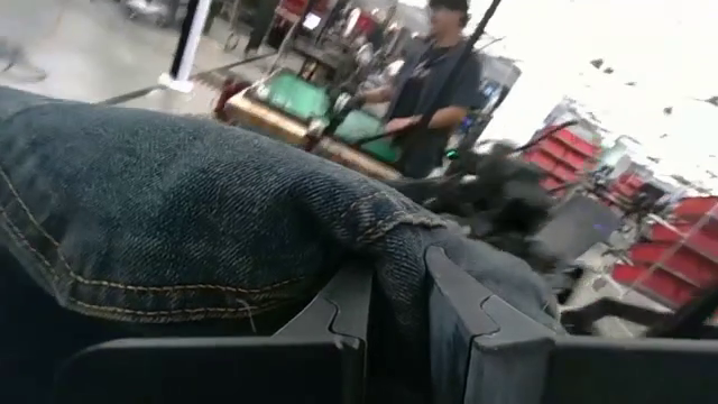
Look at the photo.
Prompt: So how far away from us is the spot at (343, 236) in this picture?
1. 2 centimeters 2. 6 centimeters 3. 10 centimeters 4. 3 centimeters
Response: 3.

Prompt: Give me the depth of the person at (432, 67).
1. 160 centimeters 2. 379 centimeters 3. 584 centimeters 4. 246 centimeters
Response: 1.

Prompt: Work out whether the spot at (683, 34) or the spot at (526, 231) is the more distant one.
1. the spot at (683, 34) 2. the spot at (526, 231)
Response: 1.

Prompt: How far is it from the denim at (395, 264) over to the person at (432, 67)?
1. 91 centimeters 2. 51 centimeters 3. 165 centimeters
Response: 3.

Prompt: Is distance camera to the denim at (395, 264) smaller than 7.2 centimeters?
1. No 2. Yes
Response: 1.

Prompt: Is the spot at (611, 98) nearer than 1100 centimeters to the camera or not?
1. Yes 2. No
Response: 1.

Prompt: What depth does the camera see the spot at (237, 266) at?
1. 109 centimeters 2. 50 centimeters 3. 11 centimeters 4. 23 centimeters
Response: 3.

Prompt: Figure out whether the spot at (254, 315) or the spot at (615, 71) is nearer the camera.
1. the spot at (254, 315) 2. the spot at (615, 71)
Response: 1.

